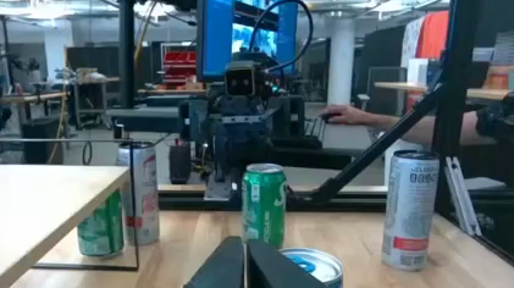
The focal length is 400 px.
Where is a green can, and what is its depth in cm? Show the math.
Position in the image: (263, 180)
Edge pixels: (242, 204), (285, 206)
Apparent size = sqrt((285 - 242)**2 + (206 - 204)**2) = 43 px
Real size ~ 6.3 cm
Distance from the camera = focal length * real size / apparent size = 400 * 6.3 / 43 = 58.6 cm
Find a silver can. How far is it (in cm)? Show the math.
Position in the image: (413, 182)
Edge pixels: (402, 269), (417, 150)
Apparent size = sqrt((417 - 402)**2 + (269 - 150)**2) = 120 px
Real size ~ 16.1 cm
Distance from the camera = focal length * real size / apparent size = 400 * 16.1 / 120 = 53.7 cm
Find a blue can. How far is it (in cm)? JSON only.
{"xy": [315, 260], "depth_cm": 27.8}
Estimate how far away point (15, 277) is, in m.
0.250
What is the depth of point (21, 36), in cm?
484.2
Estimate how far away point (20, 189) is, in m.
0.409
